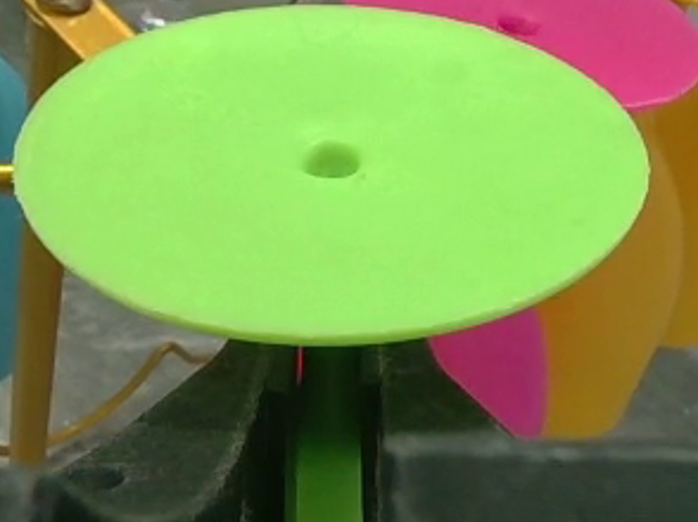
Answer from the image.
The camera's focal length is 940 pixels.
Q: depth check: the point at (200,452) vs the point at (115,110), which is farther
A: point at (115,110)
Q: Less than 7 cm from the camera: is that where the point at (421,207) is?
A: No
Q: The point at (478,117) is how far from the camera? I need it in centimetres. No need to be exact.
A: 12
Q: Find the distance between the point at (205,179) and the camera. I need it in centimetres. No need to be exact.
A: 11
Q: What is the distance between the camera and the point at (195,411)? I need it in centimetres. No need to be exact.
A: 9
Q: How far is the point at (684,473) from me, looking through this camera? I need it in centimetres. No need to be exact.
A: 3
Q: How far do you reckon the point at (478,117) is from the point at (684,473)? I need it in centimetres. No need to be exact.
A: 9
